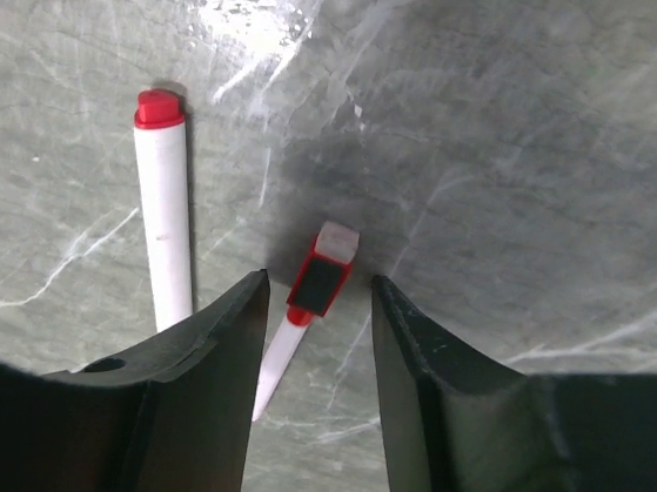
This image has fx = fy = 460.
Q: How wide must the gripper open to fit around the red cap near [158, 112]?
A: 1.0 cm.
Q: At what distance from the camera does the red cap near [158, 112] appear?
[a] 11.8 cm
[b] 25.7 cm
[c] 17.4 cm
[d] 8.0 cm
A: [a]
